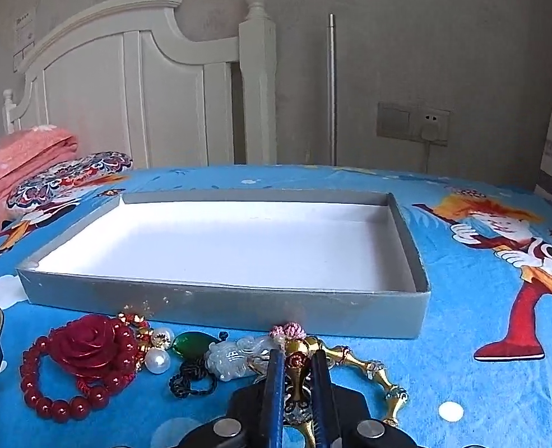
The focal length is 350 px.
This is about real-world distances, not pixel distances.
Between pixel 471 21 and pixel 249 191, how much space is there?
0.71m

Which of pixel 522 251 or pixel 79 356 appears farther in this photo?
pixel 522 251

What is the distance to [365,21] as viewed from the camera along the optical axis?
719 mm

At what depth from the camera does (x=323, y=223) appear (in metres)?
0.32

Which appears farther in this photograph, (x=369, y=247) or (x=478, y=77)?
(x=478, y=77)

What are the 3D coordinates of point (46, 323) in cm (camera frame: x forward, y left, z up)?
(20.3, 16.8, -6.4)

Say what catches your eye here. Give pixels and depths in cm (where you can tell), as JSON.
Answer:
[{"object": "gray box", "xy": [234, 302], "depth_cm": 18.4}, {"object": "pale carved pendant", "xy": [228, 357], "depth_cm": 15.5}, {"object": "black ring", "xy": [192, 382]}, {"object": "red rose", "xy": [88, 346], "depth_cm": 15.2}, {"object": "green stone", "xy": [192, 344], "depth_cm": 17.3}, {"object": "gold bamboo-link bracelet", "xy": [380, 375]}]

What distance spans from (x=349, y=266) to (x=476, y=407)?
141 mm

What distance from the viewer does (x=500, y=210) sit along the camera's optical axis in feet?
1.26

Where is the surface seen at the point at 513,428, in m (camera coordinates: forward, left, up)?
(0.111, -0.111, -0.090)

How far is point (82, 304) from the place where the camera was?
8.27 inches

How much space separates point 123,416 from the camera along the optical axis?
135mm

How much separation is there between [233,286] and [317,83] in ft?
2.51

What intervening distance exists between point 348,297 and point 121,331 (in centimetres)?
12.5

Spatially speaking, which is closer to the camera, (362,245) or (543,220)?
(362,245)

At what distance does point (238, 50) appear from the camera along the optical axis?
2.675 feet

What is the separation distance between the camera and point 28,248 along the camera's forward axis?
333mm

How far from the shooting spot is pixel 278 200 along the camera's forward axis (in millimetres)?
337
